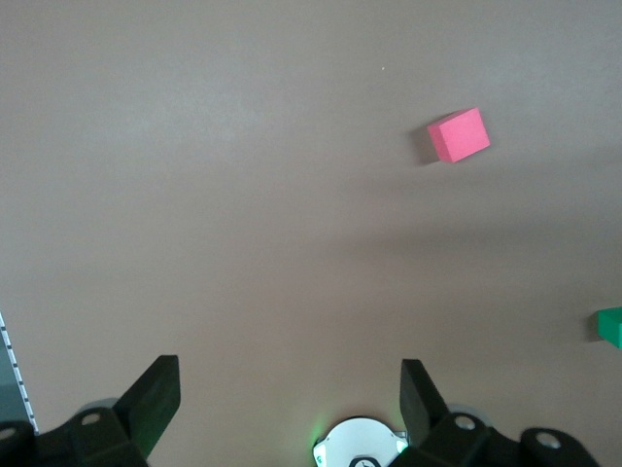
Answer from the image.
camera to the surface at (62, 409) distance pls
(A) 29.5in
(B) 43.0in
(A) 29.5in

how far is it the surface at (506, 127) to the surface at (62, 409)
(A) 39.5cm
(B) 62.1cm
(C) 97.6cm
(C) 97.6cm

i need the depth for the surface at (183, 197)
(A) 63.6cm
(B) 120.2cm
(A) 63.6cm

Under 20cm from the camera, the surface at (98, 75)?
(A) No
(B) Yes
(A) No

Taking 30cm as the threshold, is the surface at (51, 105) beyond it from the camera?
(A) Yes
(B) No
(A) Yes

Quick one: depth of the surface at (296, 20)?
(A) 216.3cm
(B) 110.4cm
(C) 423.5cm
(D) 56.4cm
(D) 56.4cm

